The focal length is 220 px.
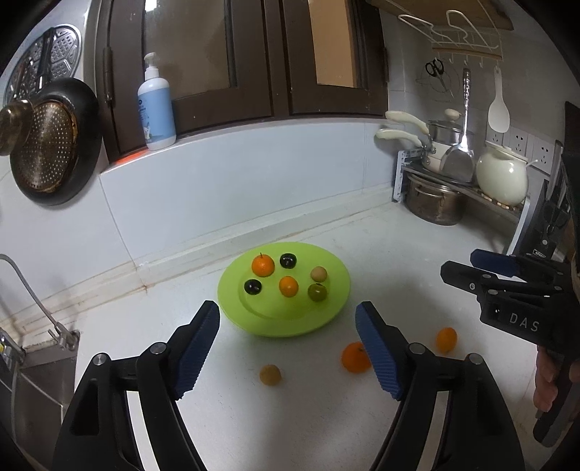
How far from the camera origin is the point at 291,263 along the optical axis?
1.293 feet

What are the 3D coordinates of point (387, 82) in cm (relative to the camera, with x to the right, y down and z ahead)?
(30.5, -49.6, 49.3)

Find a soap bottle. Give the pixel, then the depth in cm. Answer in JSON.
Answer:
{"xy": [157, 109], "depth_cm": 26.9}

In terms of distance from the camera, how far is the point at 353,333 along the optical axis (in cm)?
28.4

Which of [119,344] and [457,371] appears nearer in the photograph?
[457,371]

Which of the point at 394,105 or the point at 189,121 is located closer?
the point at 189,121

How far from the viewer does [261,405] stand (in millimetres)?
209

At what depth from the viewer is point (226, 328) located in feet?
1.009

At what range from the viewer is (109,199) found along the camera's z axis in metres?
0.291

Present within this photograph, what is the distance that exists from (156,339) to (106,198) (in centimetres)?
25.5

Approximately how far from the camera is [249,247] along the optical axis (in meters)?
0.469

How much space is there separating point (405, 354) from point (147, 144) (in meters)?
0.432

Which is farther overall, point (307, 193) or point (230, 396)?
point (307, 193)

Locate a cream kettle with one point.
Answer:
(502, 178)

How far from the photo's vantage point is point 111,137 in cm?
28.6

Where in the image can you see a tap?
(65, 338)

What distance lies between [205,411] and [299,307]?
8.02 inches

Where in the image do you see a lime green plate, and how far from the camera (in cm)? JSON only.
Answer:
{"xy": [326, 319], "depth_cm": 28.9}

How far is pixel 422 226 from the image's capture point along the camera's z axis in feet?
1.646

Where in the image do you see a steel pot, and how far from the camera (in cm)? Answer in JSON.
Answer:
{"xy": [433, 203], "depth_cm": 48.0}

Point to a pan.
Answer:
(47, 152)

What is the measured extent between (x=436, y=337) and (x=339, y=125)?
1.495ft

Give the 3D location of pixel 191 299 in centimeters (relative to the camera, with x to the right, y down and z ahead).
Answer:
(-16.9, 9.5, 36.0)
